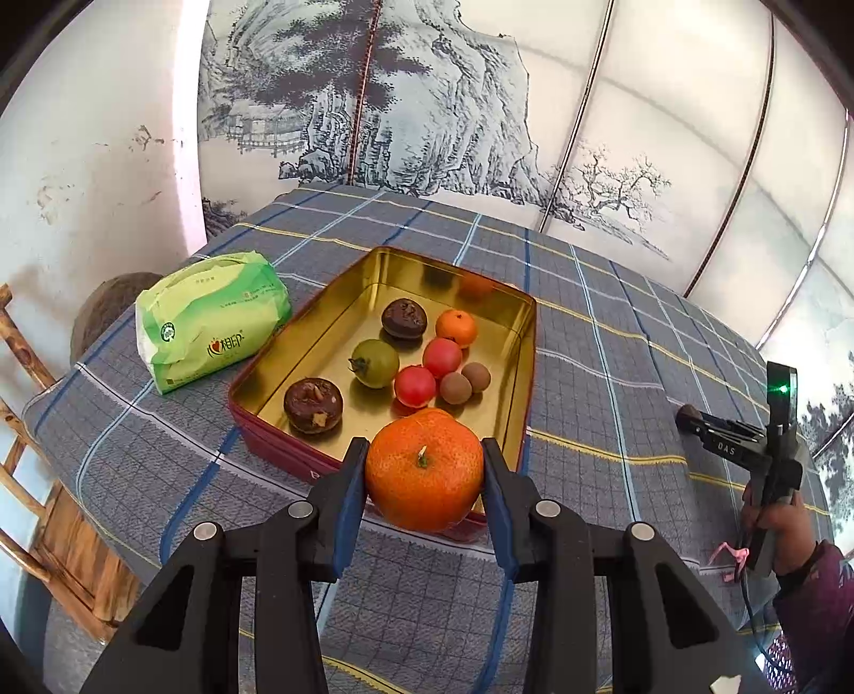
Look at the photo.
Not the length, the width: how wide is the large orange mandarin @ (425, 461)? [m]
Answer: It measures about 0.04 m.
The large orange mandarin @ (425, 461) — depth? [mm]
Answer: Roughly 94 mm.
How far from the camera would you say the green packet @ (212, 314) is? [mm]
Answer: 209 mm or so.
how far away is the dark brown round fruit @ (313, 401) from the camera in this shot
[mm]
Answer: 208 mm, roughly.
